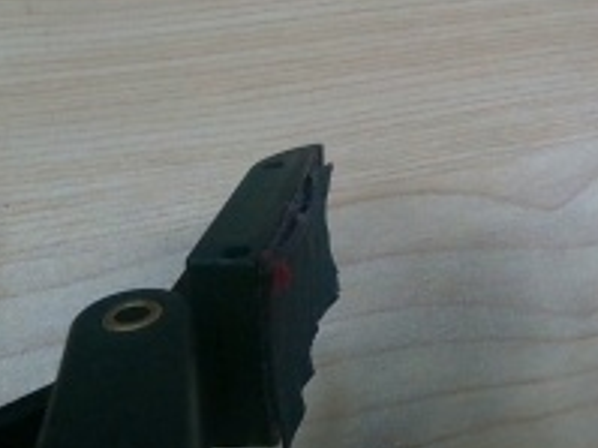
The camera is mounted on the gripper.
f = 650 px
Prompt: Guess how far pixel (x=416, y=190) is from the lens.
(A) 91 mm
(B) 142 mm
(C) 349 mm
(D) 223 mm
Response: B

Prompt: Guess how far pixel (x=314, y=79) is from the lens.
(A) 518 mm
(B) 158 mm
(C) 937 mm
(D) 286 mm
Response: B

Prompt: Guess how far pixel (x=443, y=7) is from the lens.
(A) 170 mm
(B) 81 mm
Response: A

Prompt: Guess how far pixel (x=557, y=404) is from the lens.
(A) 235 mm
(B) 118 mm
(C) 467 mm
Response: B

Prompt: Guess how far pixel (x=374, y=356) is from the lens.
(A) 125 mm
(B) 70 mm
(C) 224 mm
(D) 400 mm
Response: A

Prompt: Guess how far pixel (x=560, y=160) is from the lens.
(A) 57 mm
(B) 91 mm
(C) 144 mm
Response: C

